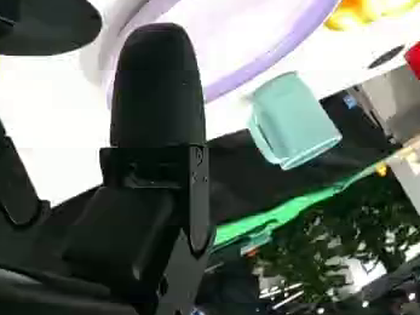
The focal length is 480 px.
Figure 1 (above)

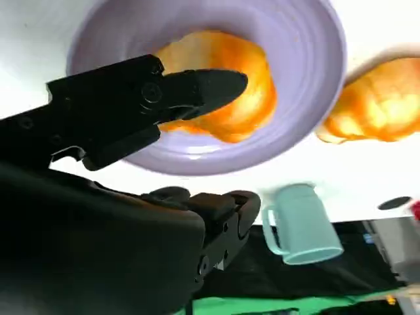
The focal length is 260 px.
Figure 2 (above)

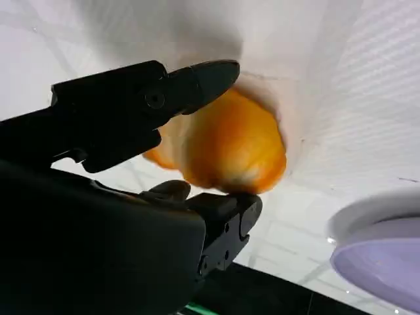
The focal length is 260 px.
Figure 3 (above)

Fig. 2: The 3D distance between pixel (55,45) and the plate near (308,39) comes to seven inches.
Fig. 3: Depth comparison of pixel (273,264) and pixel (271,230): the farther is pixel (273,264).
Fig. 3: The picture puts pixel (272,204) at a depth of ten inches.
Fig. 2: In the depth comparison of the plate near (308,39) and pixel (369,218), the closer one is the plate near (308,39).
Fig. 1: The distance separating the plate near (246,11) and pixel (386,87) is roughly seventy-two inches.
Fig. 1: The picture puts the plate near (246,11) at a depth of fifteen inches.
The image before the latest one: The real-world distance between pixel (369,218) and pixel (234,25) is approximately twenty-one inches.
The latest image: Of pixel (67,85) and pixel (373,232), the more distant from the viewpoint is pixel (373,232).
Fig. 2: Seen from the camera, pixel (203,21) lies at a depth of six inches.
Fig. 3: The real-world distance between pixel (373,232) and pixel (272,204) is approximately four inches.
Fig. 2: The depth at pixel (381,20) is seven inches.
